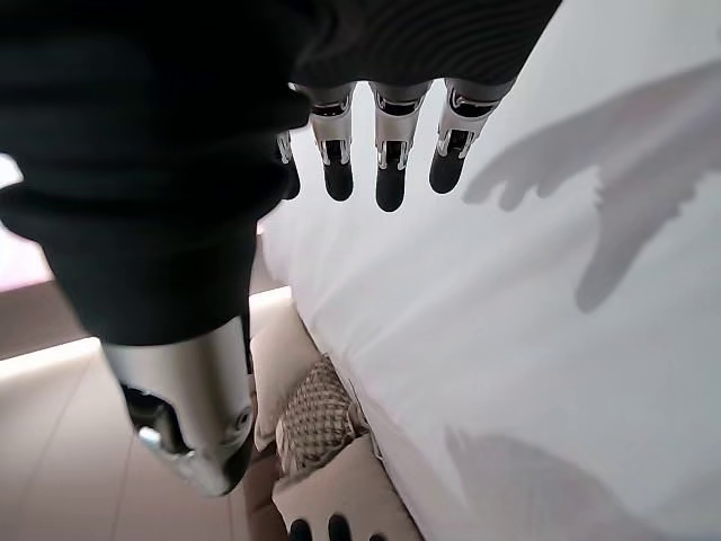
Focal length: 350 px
> I need the actual distance from the spot at pixel x=623, y=410 to the spot at pixel x=631, y=149, not the on-screen one.
15.5 cm or so.
> What's the depth of the spot at pixel x=603, y=253 in this frame?
Around 21.5 cm.
> Distance of the spot at pixel x=225, y=389 relative to the spot at pixel x=603, y=253?
Best guess: 23.4 cm.
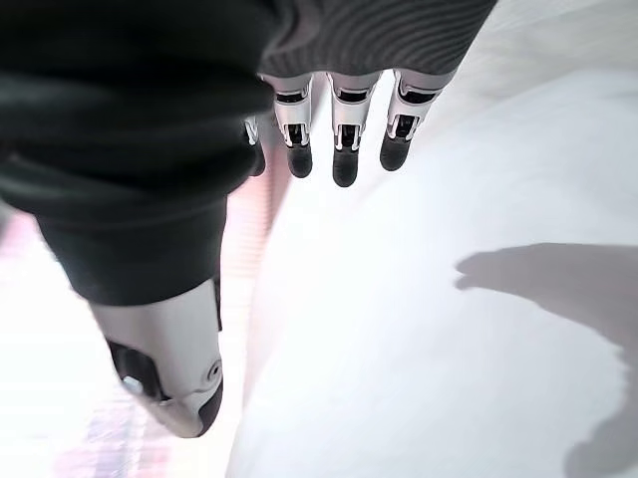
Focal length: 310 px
> I need the actual distance from the spot at pixel x=540, y=347 to the spot at pixel x=570, y=425, not the on-screen one.
4.5 cm or so.
> What's the depth of the spot at pixel x=412, y=66 in this frame?
Around 8.1 cm.
> Distance of the spot at pixel x=307, y=90 relative to the spot at pixel x=237, y=149?
Best guess: 9.1 cm.
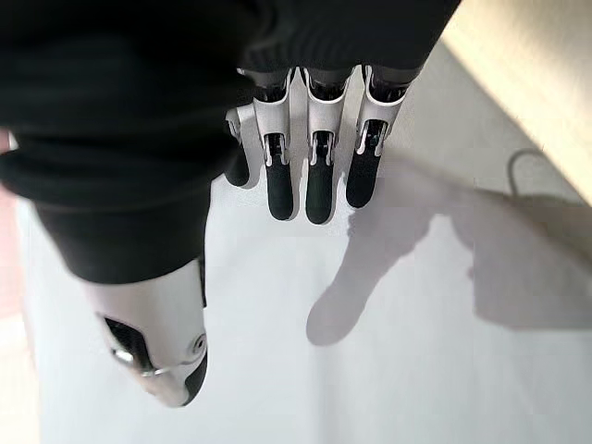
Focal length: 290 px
> I need the actual distance from the spot at pixel x=372, y=189 to the spot at pixel x=454, y=372, not the on-screen one.
10.9 cm or so.
> What's the depth of the spot at pixel x=372, y=189 in this frame?
Around 16.4 cm.
> Distance of the spot at pixel x=319, y=400 relative to the spot at pixel x=430, y=362?
Best guess: 6.5 cm.
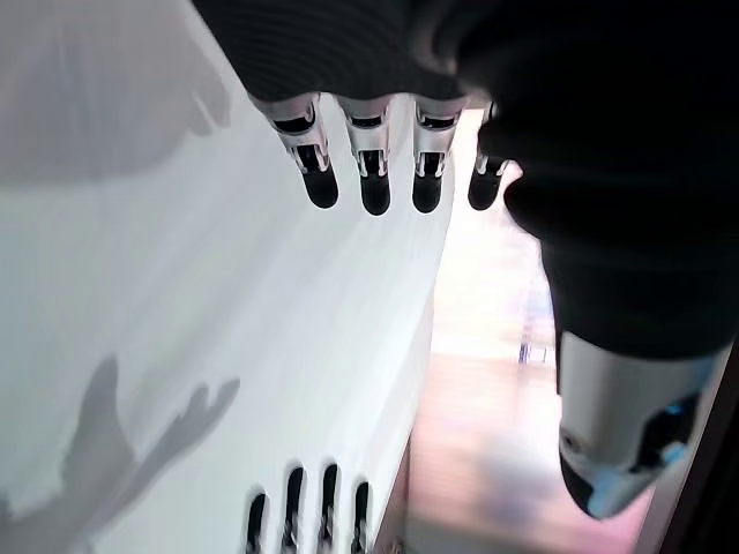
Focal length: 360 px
> I need the actual distance from the spot at pixel x=363, y=89 to the spot at pixel x=178, y=201, not the on-screen one.
19.7 cm or so.
> What's the depth of the spot at pixel x=67, y=427 in this frame?
Around 22.3 cm.
> Distance of the spot at pixel x=537, y=150 relative to the spot at pixel x=621, y=388?
Best guess: 8.2 cm.
